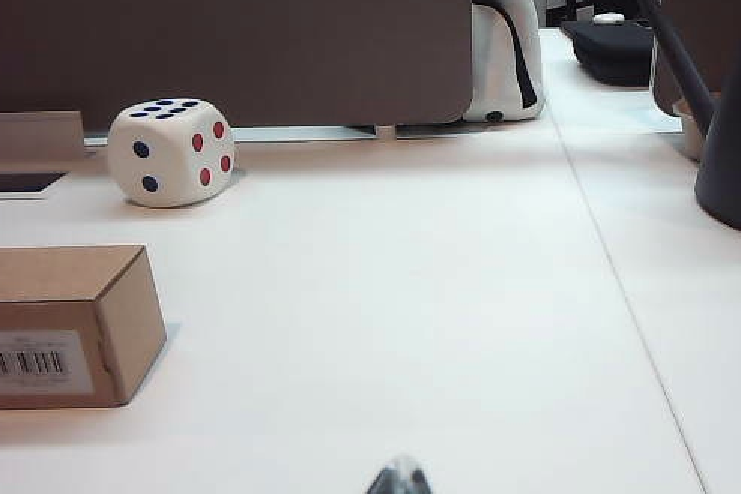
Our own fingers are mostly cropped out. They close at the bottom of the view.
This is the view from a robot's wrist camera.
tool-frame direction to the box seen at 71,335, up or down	down
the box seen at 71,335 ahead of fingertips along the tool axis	199 millimeters
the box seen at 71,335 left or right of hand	left
